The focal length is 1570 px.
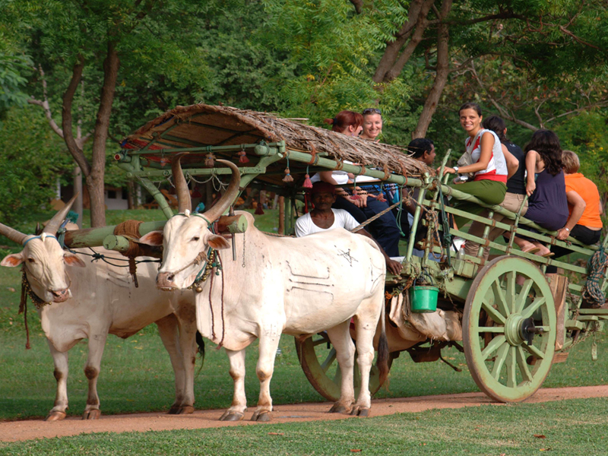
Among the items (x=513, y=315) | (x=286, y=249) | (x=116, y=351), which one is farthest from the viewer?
(x=116, y=351)

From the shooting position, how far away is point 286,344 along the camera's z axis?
32.2 metres

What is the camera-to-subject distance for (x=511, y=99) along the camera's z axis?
4603 centimetres

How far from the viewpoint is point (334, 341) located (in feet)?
54.2

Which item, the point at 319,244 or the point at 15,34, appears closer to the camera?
the point at 319,244

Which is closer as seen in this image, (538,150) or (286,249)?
(286,249)

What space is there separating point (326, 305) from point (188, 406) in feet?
7.98

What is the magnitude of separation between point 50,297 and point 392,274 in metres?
3.79

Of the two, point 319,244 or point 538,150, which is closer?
point 319,244

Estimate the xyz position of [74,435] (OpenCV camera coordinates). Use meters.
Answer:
(-1.80, 1.63, 12.27)

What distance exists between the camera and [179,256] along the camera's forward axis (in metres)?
13.1

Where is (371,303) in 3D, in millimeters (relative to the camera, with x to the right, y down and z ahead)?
(686, 772, 15992)

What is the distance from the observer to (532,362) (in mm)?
18531

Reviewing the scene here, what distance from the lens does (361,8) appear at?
28094mm

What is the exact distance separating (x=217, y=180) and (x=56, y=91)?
39.7m

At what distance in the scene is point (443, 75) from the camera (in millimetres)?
31047

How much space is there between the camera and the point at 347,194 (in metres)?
17.2

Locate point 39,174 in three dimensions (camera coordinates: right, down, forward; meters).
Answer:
(-9.14, -1.85, 54.09)

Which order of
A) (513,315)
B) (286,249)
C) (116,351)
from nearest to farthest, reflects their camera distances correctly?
(286,249), (513,315), (116,351)

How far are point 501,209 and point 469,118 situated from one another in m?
1.08

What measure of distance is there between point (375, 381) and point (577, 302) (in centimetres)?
275

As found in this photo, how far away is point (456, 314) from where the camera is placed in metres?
17.6

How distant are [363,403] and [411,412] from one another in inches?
19.1
